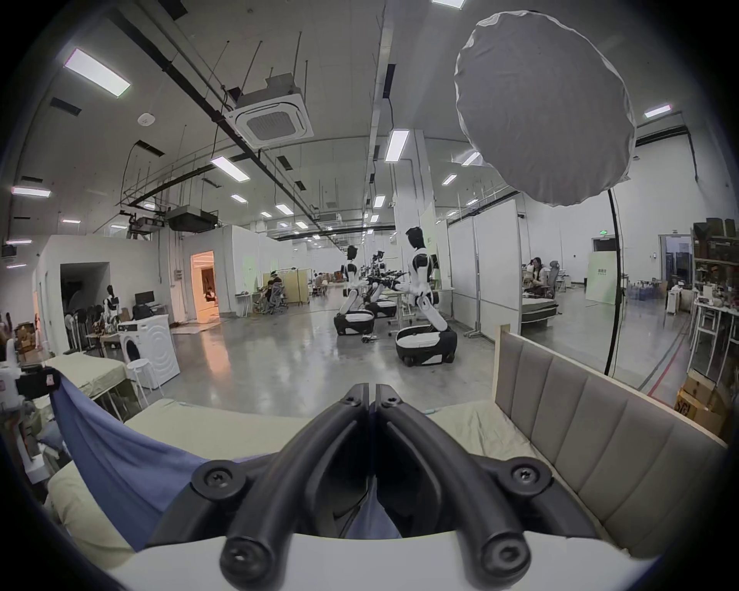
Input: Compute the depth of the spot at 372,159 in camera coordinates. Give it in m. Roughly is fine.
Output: Around 5.91 meters.
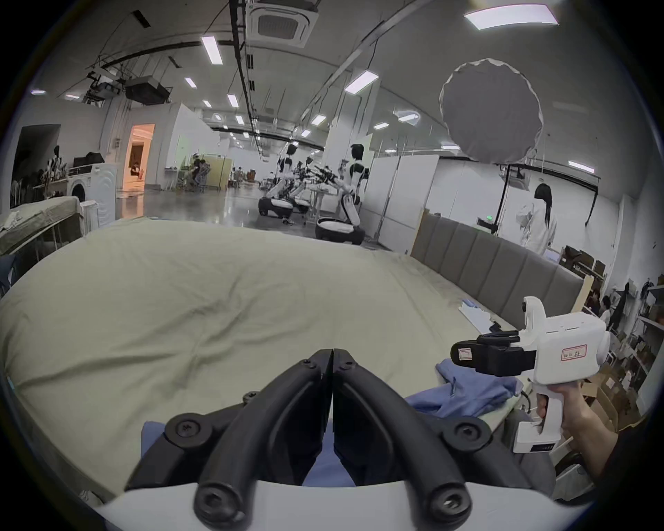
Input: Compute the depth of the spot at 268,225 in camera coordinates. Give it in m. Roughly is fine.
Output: Around 3.21 meters.
